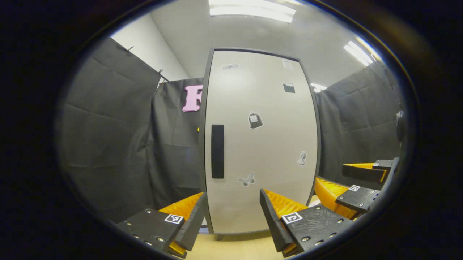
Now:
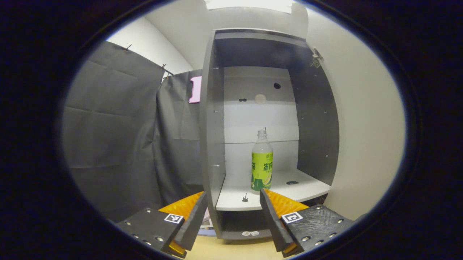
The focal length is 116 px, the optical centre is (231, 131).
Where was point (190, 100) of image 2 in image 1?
[183, 109]
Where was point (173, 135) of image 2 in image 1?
[166, 141]
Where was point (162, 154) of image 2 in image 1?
[155, 158]
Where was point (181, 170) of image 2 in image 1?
[173, 174]
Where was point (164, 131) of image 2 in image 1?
[158, 137]
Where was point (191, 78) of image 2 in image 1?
[186, 87]
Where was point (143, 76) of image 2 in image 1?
[140, 80]
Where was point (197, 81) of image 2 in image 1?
[192, 90]
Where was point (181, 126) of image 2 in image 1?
[174, 133]
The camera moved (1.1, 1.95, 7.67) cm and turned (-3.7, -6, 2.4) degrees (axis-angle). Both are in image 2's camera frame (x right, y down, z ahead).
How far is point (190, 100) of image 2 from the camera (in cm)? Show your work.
In image 1: (183, 109)
Lens distortion: too large to triangulate
Estimated depth: about 89.0 cm
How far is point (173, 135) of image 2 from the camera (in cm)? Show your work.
In image 1: (166, 141)
Lens distortion: too large to triangulate
Estimated depth: about 79.5 cm
